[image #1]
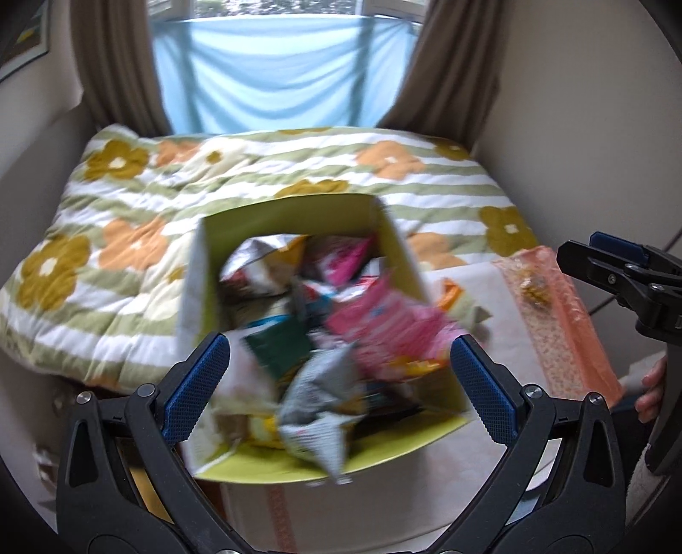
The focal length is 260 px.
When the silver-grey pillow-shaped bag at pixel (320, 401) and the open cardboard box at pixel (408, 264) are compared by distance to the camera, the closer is the silver-grey pillow-shaped bag.
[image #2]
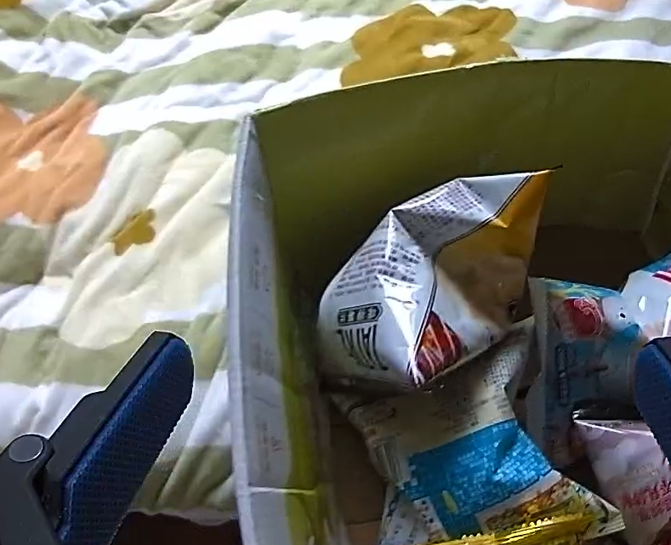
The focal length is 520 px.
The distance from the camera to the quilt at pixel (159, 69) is 68.2 cm.
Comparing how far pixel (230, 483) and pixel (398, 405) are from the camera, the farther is pixel (230, 483).
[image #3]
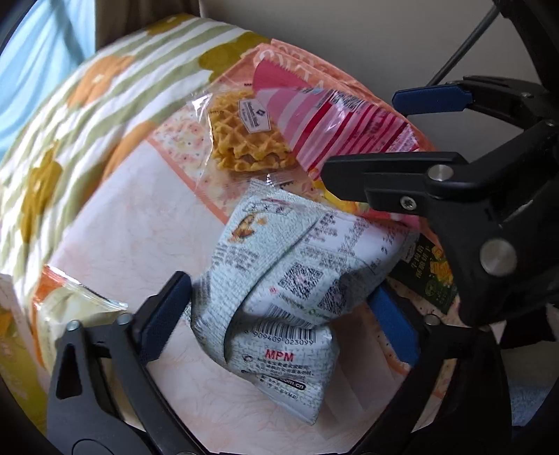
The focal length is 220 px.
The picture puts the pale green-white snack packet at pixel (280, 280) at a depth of 8.1 cm.
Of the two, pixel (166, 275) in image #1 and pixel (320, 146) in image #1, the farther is pixel (320, 146) in image #1.
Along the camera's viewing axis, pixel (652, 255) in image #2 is 29.5 cm out.
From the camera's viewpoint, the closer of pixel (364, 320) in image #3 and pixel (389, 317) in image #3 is pixel (389, 317) in image #3.
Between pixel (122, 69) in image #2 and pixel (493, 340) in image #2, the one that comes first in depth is pixel (493, 340) in image #2.
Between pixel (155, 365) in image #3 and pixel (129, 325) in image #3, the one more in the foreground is pixel (129, 325) in image #3.
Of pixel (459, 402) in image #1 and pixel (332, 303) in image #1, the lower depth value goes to pixel (459, 402) in image #1.
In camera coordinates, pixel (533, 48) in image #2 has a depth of 66.3 cm.
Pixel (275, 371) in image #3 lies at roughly 7.7 cm from the camera.
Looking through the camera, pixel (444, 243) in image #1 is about 74.9 cm away.
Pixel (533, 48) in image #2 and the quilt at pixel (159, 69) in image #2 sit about 54.3 cm from each other.
